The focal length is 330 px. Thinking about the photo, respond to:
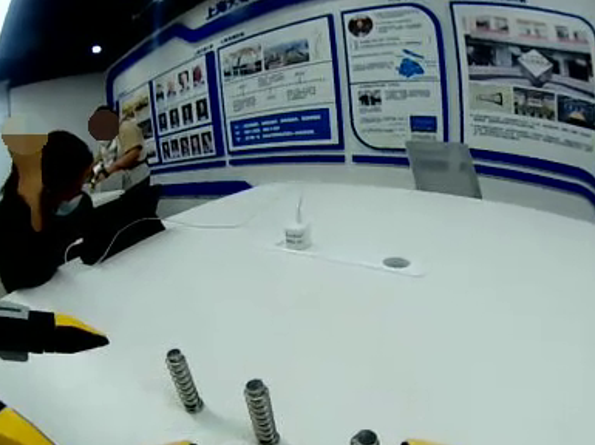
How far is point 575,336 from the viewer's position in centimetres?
25.1

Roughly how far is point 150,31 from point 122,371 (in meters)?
4.11

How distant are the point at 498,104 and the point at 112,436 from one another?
220.7 cm

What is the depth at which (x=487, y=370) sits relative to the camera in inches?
9.15

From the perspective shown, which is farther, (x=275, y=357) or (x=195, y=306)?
(x=195, y=306)

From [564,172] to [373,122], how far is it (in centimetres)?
132.7

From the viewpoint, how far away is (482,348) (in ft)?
0.86

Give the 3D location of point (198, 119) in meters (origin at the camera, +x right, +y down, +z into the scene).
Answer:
(-0.981, -1.076, 3.089)

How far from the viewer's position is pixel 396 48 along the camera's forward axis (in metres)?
1.89

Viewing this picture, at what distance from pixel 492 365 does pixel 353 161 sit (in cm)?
221.1

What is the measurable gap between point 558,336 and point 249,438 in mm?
336

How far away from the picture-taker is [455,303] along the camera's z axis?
0.35 meters

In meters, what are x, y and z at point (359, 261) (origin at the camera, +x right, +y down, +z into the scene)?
(0.093, 0.058, 0.483)

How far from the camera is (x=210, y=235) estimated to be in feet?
2.24

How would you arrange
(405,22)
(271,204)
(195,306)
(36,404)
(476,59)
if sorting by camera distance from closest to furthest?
1. (36,404)
2. (195,306)
3. (271,204)
4. (476,59)
5. (405,22)

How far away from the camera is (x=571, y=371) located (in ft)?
0.67

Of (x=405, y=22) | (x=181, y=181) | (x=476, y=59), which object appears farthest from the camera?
(x=181, y=181)

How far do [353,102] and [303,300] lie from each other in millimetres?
2089

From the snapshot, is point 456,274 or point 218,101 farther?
point 218,101

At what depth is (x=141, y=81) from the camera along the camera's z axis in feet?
11.30

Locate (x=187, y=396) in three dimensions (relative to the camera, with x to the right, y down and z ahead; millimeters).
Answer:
(-88, 132, 217)

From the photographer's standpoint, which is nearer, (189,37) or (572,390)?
(572,390)

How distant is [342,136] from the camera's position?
7.687ft
